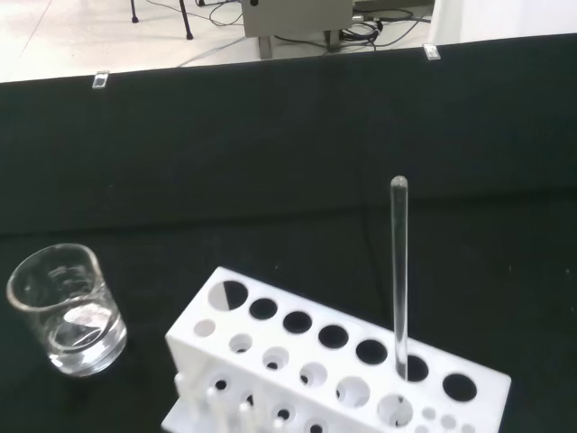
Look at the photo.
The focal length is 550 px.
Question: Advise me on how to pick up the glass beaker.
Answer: Grip its sides gently and keep it level.

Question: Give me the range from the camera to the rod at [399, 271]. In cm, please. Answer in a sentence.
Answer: I'd estimate 30.1 cm.

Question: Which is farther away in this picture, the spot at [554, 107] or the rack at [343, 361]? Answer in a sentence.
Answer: The spot at [554, 107] is more distant.

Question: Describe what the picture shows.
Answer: A glass beaker with a little clear liquid sits on a black cloth beside a white test tube rack holding an upright glass rod.

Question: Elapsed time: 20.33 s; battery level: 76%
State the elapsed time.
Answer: 20.33 s

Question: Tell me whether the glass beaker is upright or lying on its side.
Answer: The glass beaker is standing upright.

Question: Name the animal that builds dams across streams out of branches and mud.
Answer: The beaver

